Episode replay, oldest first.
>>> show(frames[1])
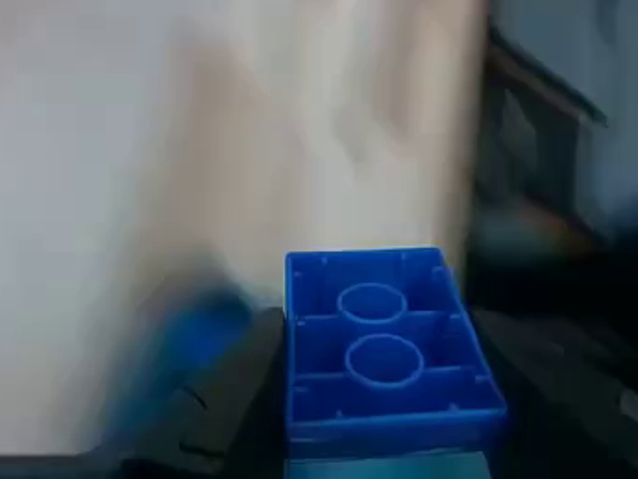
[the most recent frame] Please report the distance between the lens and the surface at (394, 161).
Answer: The distance from the camera to the surface at (394, 161) comes out to 0.422 m.
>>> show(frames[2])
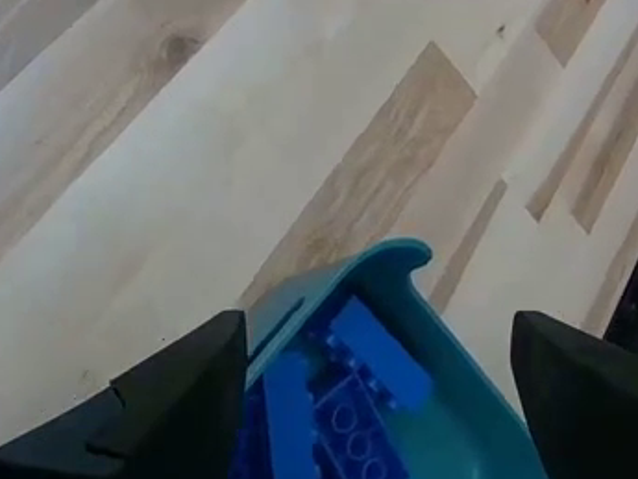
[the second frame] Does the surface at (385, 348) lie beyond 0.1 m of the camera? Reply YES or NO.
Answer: YES.
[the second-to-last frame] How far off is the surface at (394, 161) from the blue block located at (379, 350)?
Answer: The segment joining the blue block located at (379, 350) and the surface at (394, 161) has a length of 0.339 m.
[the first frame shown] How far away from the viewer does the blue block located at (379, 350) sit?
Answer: The picture puts the blue block located at (379, 350) at a depth of 0.095 m.
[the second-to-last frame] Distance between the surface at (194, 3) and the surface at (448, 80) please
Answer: The distance of the surface at (194, 3) from the surface at (448, 80) is about 0.210 m.
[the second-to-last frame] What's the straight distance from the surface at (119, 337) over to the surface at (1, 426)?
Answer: The estimated distance from the surface at (1, 426) to the surface at (119, 337) is 0.064 m.
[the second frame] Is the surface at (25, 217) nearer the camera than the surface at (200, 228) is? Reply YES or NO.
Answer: YES.
